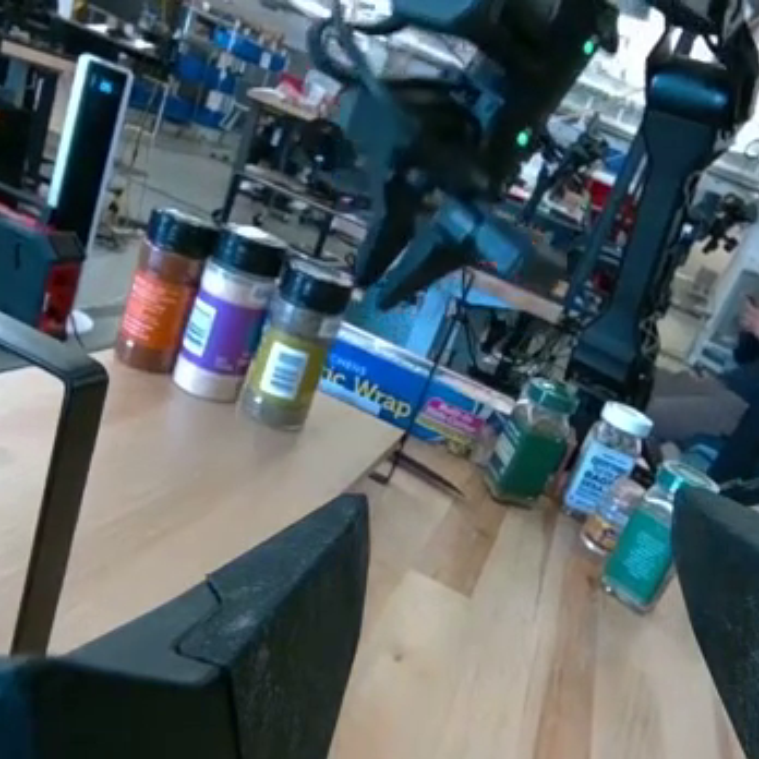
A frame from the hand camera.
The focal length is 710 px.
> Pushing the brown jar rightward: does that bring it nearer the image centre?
yes
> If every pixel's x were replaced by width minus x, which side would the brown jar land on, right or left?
right
